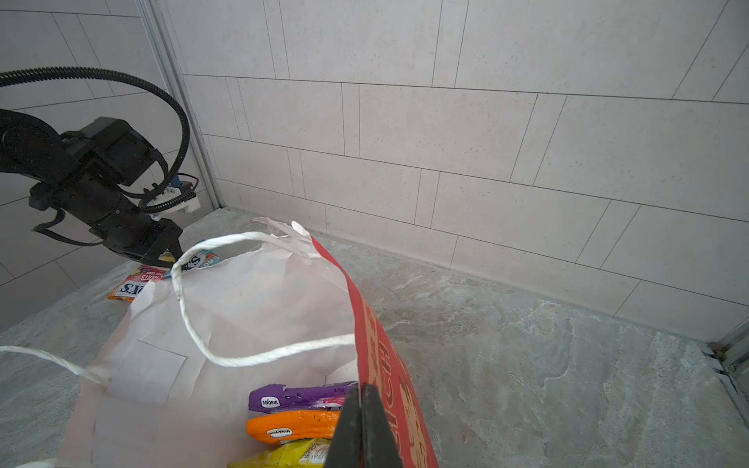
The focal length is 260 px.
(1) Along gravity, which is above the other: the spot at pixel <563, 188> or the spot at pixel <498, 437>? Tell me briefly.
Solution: The spot at pixel <563, 188> is higher.
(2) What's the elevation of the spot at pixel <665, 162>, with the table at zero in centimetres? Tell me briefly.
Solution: It's 25.4 cm up.
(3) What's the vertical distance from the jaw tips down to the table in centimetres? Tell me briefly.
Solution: I'd estimate 29.0 cm.
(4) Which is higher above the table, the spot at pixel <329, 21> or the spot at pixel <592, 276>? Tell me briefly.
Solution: It's the spot at pixel <329, 21>.
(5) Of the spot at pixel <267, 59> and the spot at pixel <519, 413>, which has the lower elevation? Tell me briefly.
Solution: It's the spot at pixel <519, 413>.
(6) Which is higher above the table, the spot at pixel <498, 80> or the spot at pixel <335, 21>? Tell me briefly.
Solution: It's the spot at pixel <335, 21>.
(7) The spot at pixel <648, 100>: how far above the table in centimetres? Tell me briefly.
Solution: Its height is 32.3 cm.
